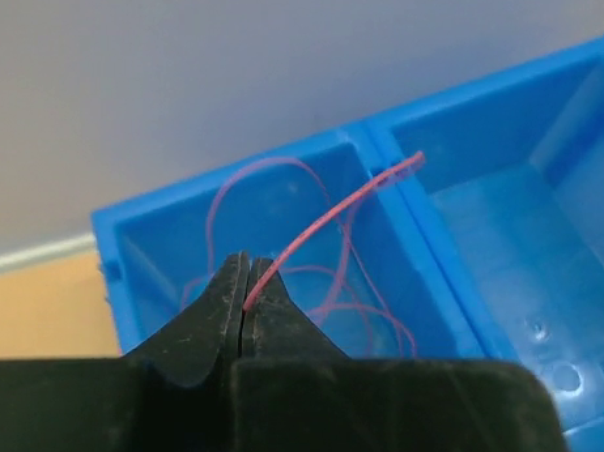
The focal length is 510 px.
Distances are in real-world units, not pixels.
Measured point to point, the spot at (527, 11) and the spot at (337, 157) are 13.0 cm apart.
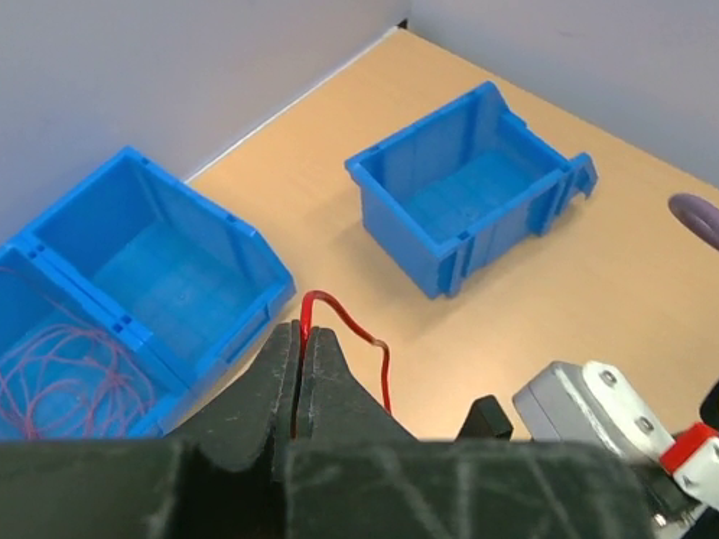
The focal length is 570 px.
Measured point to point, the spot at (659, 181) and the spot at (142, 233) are 64.1 cm apart.
